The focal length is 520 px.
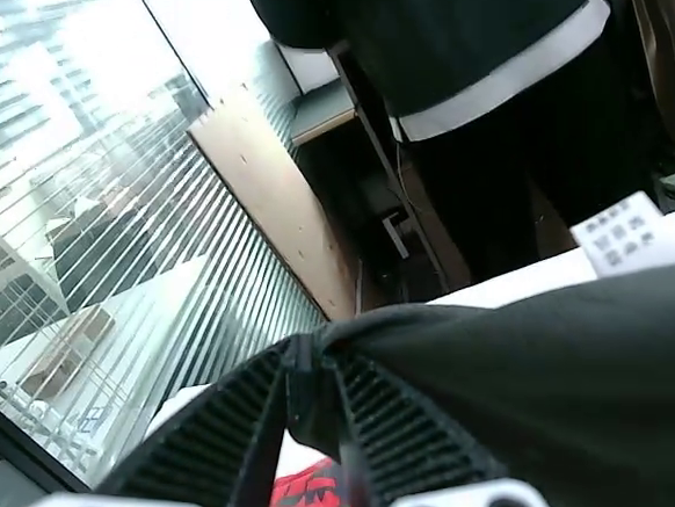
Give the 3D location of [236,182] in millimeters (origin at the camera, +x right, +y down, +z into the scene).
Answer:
(-274, -191, 1417)

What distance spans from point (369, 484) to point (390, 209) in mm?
2295

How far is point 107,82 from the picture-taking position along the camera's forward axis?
3.762 feet

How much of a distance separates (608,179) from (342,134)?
1.321 metres

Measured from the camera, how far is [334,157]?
87.29 inches

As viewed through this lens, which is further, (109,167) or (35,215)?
(109,167)

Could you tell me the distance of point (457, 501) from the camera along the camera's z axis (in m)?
0.072

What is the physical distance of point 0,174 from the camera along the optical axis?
802 mm

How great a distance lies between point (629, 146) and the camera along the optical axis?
0.995 m

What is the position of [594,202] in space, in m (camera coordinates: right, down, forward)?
(0.510, -0.101, 1.042)

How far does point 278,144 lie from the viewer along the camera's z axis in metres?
1.851

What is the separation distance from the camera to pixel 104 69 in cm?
115.8

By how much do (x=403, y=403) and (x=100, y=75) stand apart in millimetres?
1228

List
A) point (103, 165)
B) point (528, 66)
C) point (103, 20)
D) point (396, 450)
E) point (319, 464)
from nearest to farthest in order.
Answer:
1. point (396, 450)
2. point (319, 464)
3. point (528, 66)
4. point (103, 165)
5. point (103, 20)

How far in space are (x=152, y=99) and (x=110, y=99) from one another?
0.154 metres

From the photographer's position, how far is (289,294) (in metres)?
1.453

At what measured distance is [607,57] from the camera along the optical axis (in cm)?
91.8

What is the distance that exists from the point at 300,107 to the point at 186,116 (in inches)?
38.42

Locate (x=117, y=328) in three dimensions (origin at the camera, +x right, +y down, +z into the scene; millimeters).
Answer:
(-364, 125, 872)

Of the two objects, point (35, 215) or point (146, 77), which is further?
point (146, 77)

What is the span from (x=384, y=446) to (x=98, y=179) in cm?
102.9

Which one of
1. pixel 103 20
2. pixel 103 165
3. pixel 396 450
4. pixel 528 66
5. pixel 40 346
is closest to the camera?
pixel 396 450

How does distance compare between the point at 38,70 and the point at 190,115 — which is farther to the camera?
the point at 190,115
